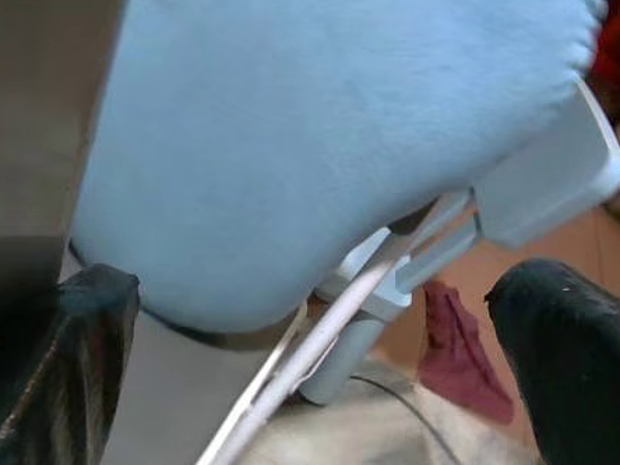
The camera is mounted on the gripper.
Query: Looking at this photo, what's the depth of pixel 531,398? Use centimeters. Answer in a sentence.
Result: Pixel 531,398 sits 9.4 centimeters from the camera.
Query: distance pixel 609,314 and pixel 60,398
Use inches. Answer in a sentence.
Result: A string stretched from pixel 609,314 to pixel 60,398 would measure 2.8 inches.
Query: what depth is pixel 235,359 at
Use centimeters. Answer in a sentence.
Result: Along the camera's viewing axis, pixel 235,359 is 52.5 centimeters out.
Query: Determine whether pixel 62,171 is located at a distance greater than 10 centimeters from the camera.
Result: No.
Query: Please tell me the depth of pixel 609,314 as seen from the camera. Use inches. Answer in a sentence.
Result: Relative to the camera, pixel 609,314 sits at a depth of 3.1 inches.
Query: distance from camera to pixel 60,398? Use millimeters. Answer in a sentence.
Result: The z-distance from the camera to pixel 60,398 is 66 millimeters.
